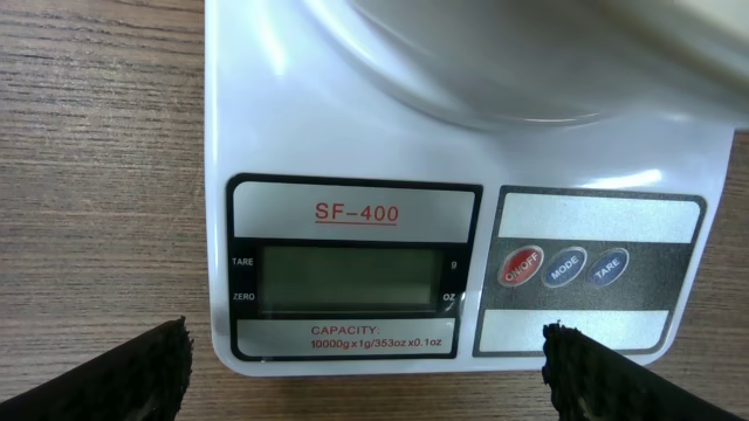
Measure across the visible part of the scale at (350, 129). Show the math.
Physical span: about 15.2 cm
Edge pixels: (205, 188), (722, 188)
Apparent span = 722 - 205 = 517 px
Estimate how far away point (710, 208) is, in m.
0.117
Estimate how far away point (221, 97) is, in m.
0.093
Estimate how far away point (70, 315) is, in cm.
11.8
